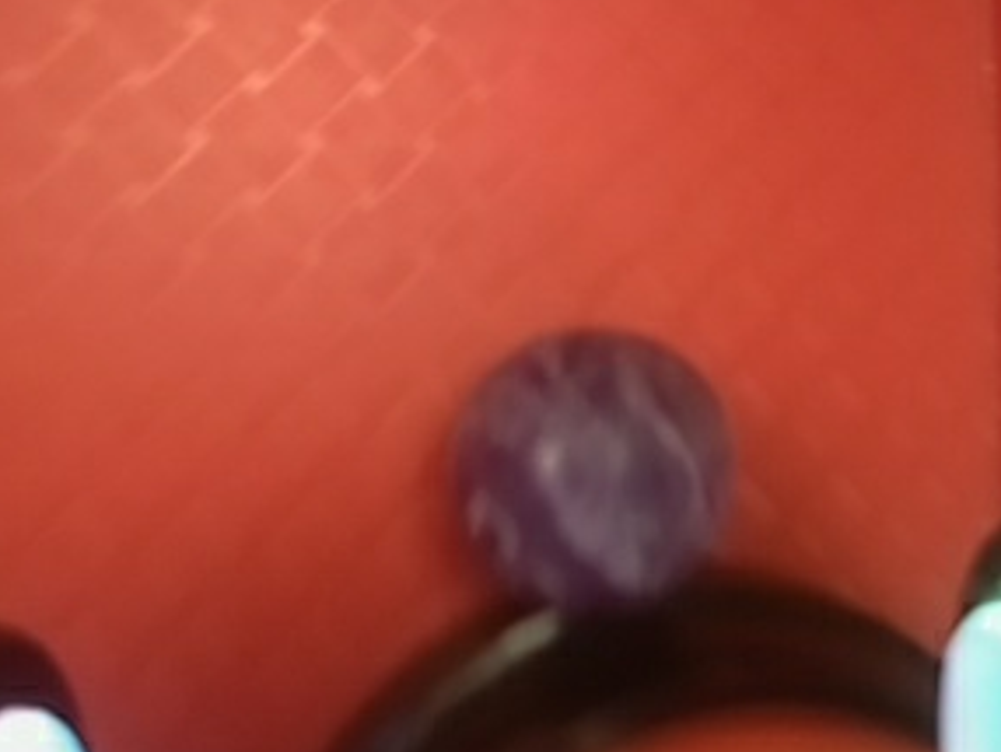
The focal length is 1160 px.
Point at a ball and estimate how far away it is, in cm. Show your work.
Location: (589, 463)
Opposite edges: (595, 330), (595, 610)
Apparent size = 610 - 330 = 280 px
Physical size ~ 2.4 cm
Depth = focal length * physical size / apparent size = 1160 * 2.4 / 280 = 9.9 cm
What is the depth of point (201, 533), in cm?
11.6
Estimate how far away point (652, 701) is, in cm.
9.7
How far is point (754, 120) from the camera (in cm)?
13.2
